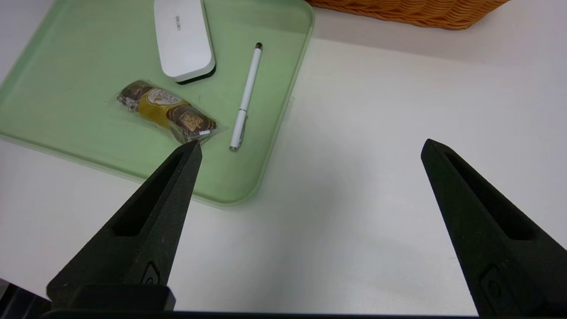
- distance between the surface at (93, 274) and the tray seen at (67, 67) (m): 0.439
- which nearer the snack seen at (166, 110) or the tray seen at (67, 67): snack
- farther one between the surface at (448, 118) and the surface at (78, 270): surface at (448, 118)
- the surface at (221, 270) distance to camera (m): 0.279
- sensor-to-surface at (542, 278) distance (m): 0.062
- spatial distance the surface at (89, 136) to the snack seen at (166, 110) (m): 0.126
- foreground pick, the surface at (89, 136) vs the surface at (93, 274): surface at (93, 274)
